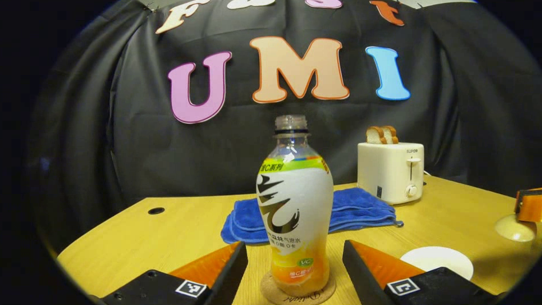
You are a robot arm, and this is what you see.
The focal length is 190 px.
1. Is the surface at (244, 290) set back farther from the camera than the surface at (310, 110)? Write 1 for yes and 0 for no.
0
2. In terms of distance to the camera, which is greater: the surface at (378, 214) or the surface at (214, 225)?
surface at (214, 225)
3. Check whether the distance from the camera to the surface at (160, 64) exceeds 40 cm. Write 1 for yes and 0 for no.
1
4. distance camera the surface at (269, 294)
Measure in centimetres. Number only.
14.5
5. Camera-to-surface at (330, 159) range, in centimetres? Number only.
62.3
